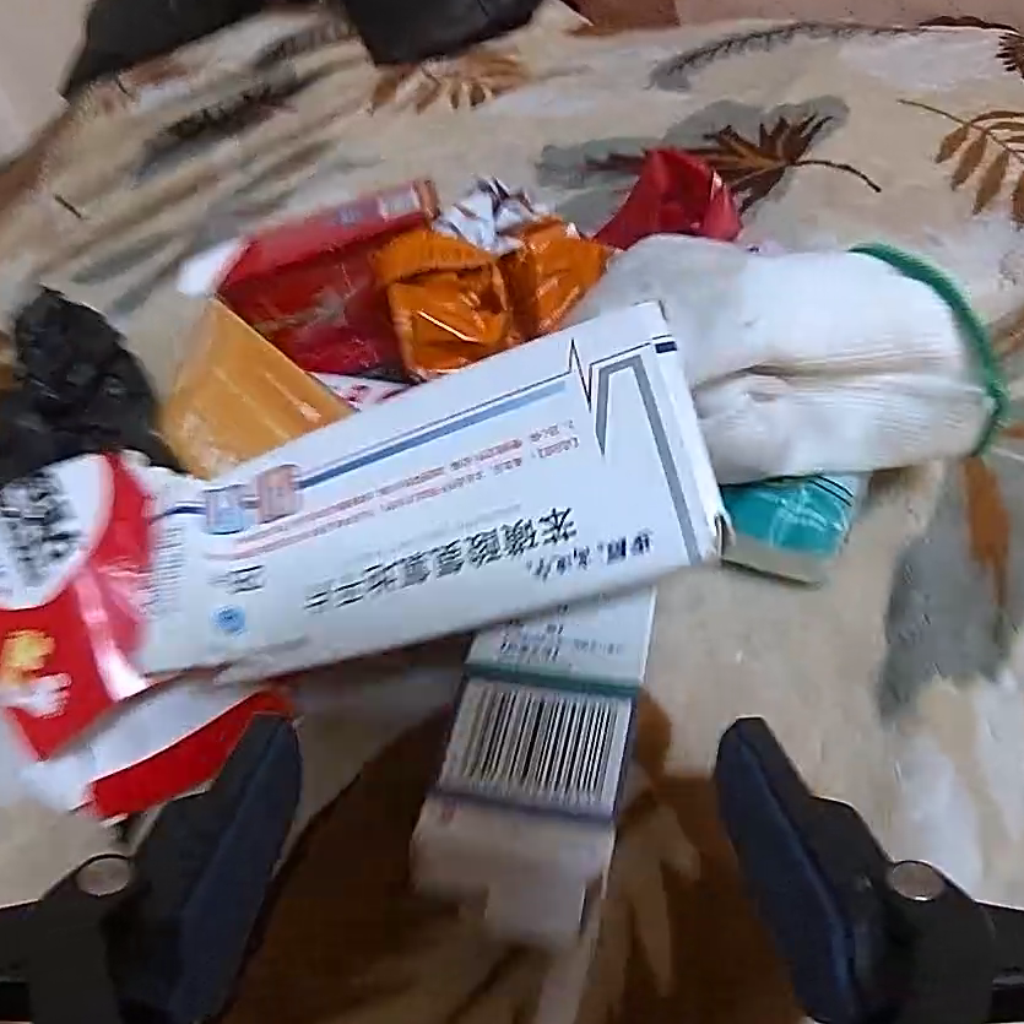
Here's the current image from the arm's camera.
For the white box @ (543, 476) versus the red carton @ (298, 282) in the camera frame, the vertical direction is down.
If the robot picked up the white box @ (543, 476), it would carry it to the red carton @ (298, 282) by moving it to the left in the frame.
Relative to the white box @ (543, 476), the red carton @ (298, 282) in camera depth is farther.
